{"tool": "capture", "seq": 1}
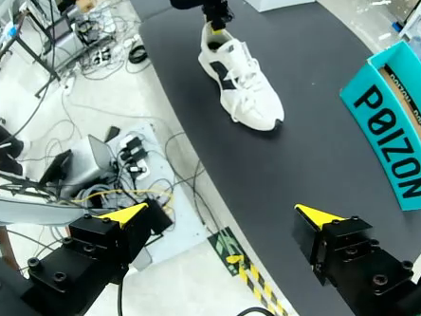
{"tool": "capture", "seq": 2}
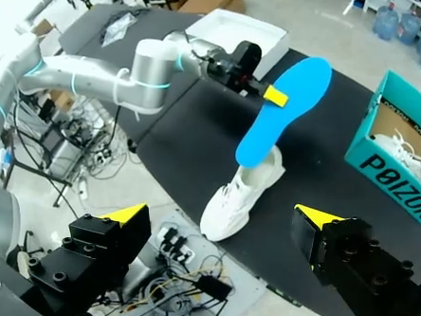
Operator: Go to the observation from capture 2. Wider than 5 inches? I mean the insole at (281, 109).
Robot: no
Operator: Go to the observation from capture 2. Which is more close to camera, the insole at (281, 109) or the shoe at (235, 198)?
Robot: insole
